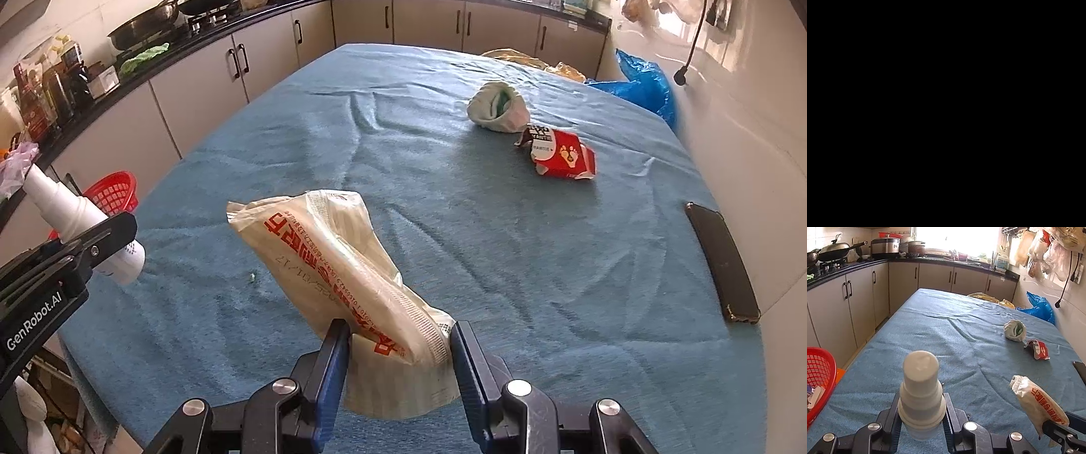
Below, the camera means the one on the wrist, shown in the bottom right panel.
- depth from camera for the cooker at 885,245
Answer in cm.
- 133.5 centimeters
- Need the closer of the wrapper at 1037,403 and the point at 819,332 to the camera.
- The wrapper at 1037,403
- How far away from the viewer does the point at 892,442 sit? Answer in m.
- 0.061 meters
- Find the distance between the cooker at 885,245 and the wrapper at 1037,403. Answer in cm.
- 179.5 centimeters
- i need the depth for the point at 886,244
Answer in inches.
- 52.3 inches
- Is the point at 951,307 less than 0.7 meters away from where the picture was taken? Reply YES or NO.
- YES
